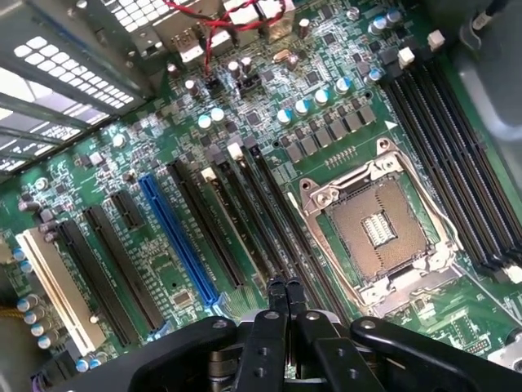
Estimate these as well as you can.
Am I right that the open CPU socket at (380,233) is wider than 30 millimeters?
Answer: yes
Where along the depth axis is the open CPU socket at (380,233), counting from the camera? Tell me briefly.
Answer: 208 millimeters from the camera.
